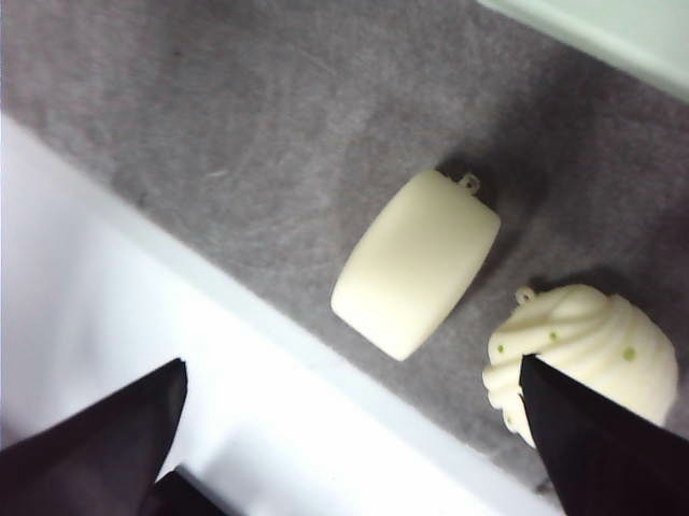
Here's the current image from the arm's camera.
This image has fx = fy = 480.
So how far away from us is the surface at (654, 390) in this picture (centimeters)? Return JSON. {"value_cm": 14.6}
Ranking the surface at (554, 447) and the surface at (268, 43) by distance from the camera, which comes out farther? Return JSON. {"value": "surface at (268, 43)"}
Looking at this photo, what's the depth of the surface at (170, 362) (centimeters)? Return JSON. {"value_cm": 11.7}
Depth to the surface at (338, 167), please. Answer in centimeters. Return JSON. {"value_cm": 19.2}
Find the real distance, not the image one, between the surface at (654, 390) and the surface at (179, 242). Answer in centimeters. Return JSON. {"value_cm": 20.4}
Measure how far the surface at (554, 447) and the surface at (268, 43) are from each other. Answer in centimeters. Return JSON. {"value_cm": 16.9}
Quick sanity check: the surface at (179, 242) more than 60 centimetres out from the camera? Return JSON. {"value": false}
Would you say the surface at (393, 332) lies more than 11 centimetres from where the camera is? Return JSON. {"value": true}
